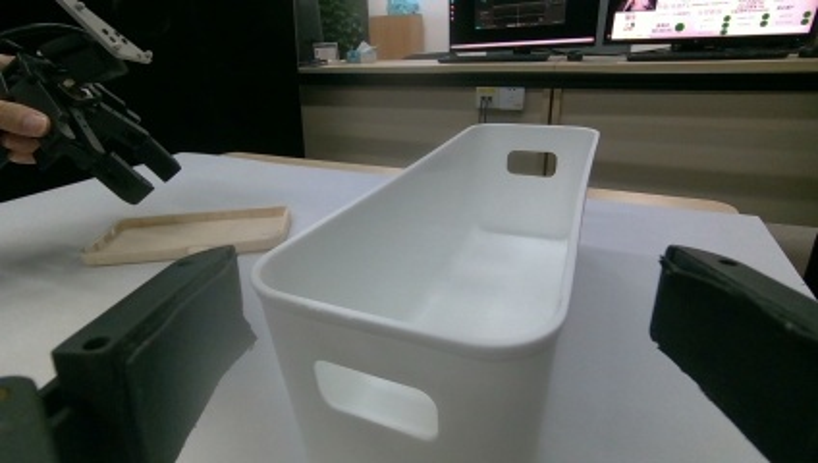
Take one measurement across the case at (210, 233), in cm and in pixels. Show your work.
True span: about 17.8 cm
Edge pixels: (92, 244), (290, 226)
Span in the image = sqrt((290 - 92)^2 + (244 - 226)^2) = 199 px
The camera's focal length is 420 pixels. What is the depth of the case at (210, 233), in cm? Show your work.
Depth = focal length * true span / span in the image = 420 * 17.8 / 199 = 37.6 cm
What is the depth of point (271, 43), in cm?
140.6
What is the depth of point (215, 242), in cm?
38.2
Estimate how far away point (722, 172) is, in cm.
132.7
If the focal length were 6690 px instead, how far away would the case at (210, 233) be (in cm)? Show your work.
Depth = focal length * true span / span in the image = 6690 * 17.8 / 199 = 598.4 cm
